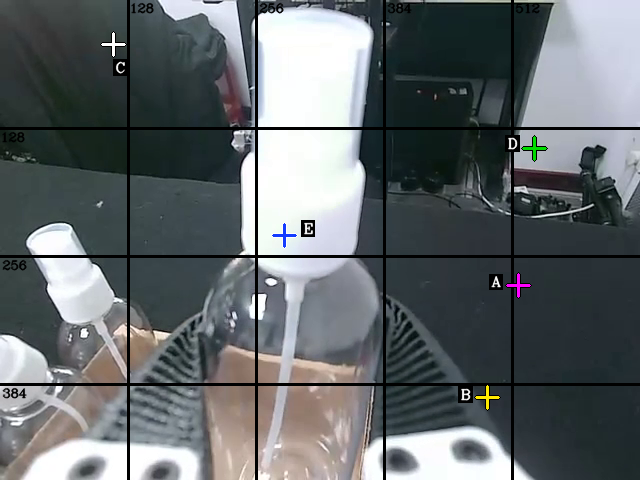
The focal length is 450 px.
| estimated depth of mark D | 156.2 centimetres |
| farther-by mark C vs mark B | 46.3 centimetres |
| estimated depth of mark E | 8.7 centimetres |
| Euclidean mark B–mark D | 150.6 centimetres |
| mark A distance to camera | 32.5 centimetres |
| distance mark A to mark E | 28.4 centimetres |
